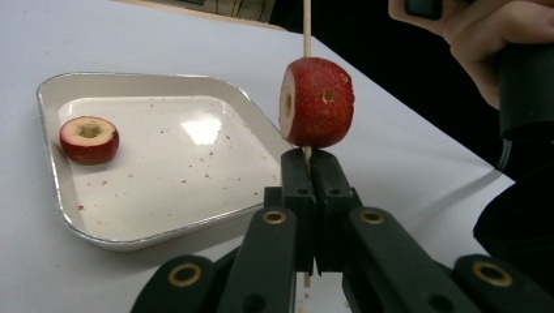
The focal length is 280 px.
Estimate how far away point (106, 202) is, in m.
0.151
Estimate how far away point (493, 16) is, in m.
0.110
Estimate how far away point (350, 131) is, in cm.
32.3
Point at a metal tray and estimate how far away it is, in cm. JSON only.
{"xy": [59, 176], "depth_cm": 13.8}
